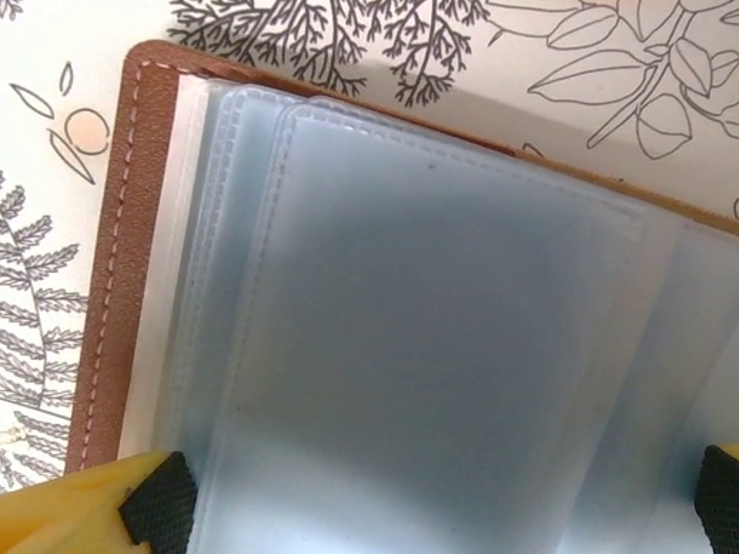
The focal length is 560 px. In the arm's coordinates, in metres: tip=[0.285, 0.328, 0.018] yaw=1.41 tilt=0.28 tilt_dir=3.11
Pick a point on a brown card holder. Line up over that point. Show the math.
Brown card holder: pixel (156, 66)
Where the gripper would land: (447, 474)
Offset right in the image ≈ -0.043 m
Offset up in the image ≈ 0.067 m
Image right, in the arm's axes = (cos(yaw), sin(yaw)) = (cos(1.41), sin(1.41)) = (0.160, 0.987)
Image up, in the arm's axes = (-sin(yaw), cos(yaw)) = (-0.987, 0.160)
Move = offset right * image right + offset up * image up = -0.043 * (0.160, 0.987) + 0.067 * (-0.987, 0.160) = (-0.073, -0.032) m
New position = tip + move = (0.285, 0.328) + (-0.073, -0.032) = (0.212, 0.296) m
Length of the move = sqrt((-0.073)^2 + (-0.032)^2) = 0.080 m
Lined up to begin with (within 0.02 m)? 0.080 >= 0.02, so no
